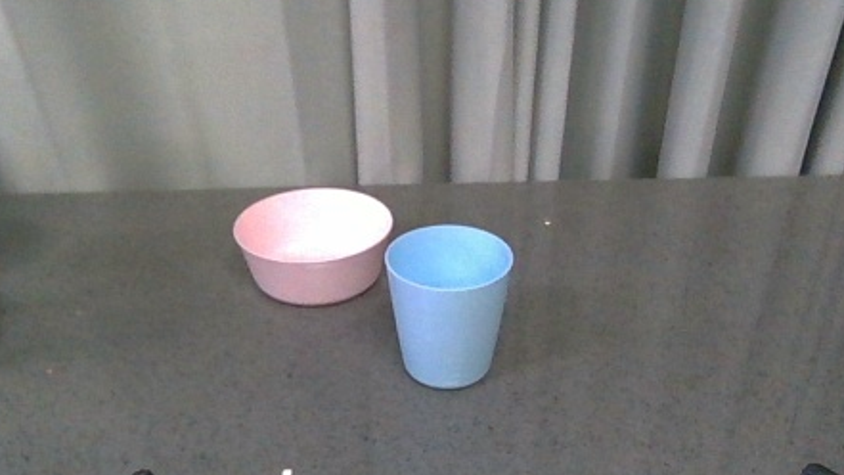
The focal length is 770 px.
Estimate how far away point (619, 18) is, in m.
0.673
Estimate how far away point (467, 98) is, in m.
0.704
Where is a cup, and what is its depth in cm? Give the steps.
Location: (446, 271)
Edges: (448, 225), (448, 387)
Span in the image = 387 - 225 = 162 px
Physical span: about 10.5 cm
Distance from the camera = focal length * physical span / span in the image = 770 * 10.5 / 162 = 49.9 cm
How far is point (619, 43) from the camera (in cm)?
68.6
